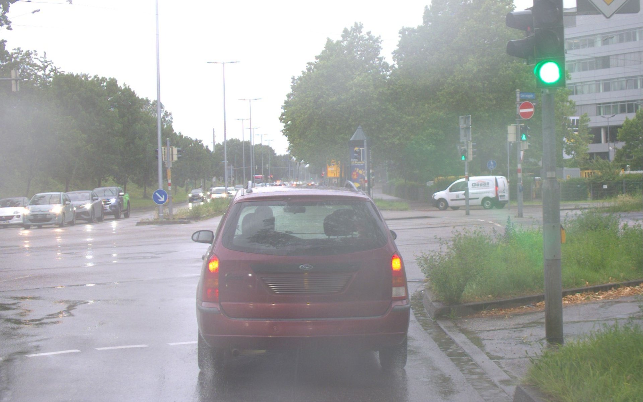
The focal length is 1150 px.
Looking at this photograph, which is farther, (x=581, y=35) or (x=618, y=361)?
(x=581, y=35)

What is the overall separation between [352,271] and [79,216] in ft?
140

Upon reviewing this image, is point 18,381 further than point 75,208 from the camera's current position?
No

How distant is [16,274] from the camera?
63.4ft

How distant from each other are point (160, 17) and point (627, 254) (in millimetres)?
30939

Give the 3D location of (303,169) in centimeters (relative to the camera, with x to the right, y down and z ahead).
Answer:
(-11, -20, 822)

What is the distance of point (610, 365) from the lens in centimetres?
728

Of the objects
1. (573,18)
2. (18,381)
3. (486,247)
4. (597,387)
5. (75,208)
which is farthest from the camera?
(75,208)

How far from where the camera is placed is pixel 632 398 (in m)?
6.50

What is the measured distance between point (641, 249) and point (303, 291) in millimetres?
7490

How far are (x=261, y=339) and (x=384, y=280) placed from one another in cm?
97

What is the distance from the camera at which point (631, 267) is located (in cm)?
1417

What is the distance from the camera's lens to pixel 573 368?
736 centimetres

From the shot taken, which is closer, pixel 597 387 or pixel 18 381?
pixel 597 387

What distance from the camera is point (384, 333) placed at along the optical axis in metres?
8.17

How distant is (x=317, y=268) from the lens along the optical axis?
814 centimetres

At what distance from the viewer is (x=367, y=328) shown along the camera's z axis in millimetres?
8110

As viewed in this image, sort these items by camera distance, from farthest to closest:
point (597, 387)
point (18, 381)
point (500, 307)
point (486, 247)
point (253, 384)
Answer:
point (486, 247) > point (500, 307) > point (18, 381) > point (253, 384) > point (597, 387)

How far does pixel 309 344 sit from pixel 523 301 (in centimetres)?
529

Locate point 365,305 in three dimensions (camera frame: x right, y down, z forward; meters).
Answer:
(0.33, 0.76, 8.15)

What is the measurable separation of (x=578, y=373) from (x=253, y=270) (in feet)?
7.73

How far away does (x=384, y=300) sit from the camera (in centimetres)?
825

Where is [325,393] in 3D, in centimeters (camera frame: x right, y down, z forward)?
(4, 137, 807)
